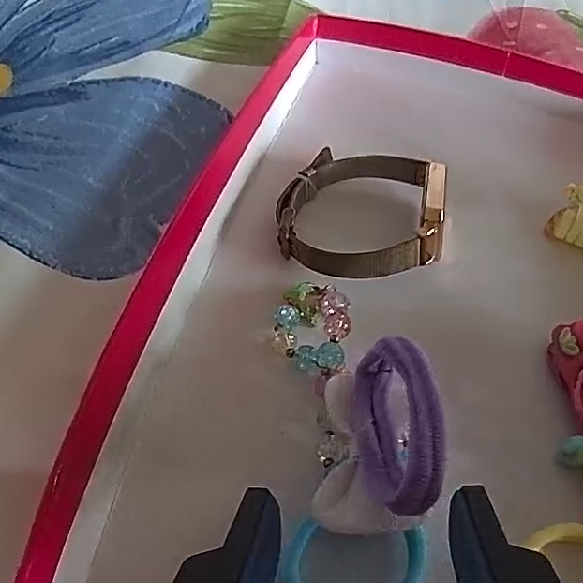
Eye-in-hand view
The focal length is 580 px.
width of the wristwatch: 2 in
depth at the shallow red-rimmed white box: 6 in
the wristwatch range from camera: 8 in
